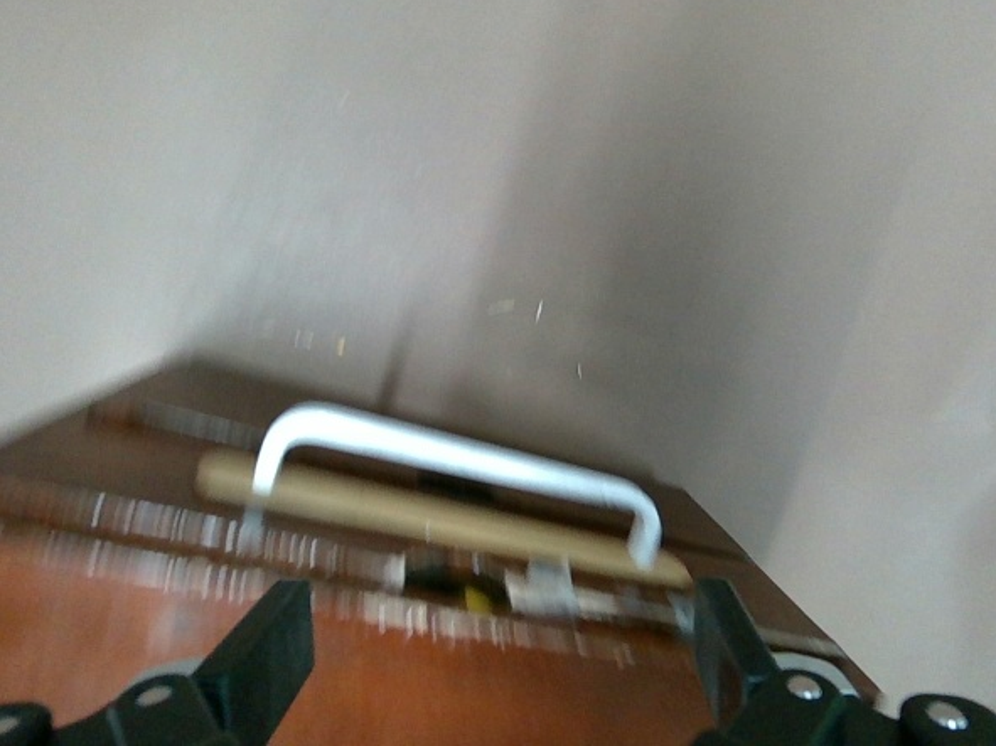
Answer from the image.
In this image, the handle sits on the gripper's left.
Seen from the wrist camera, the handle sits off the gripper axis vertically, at 2.6 centimetres up.
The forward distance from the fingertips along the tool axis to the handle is 8.5 centimetres.
